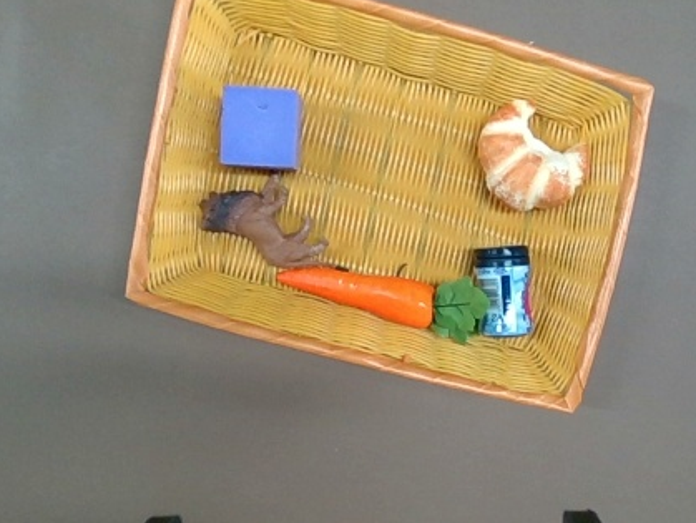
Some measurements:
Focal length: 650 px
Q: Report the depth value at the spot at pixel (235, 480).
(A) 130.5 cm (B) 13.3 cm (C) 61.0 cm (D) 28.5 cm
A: C
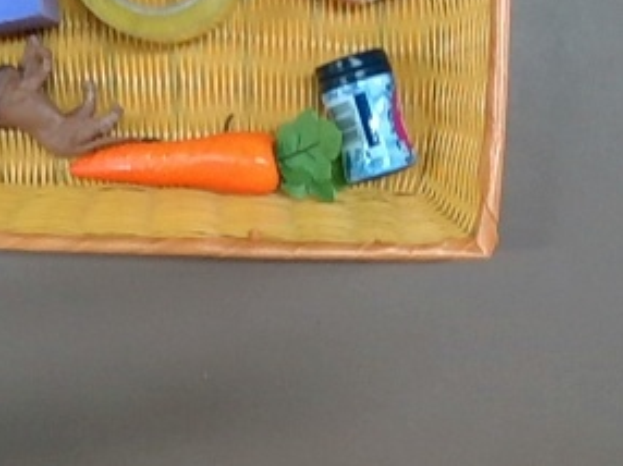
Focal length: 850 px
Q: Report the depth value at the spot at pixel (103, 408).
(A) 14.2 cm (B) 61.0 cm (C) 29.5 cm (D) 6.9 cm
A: B
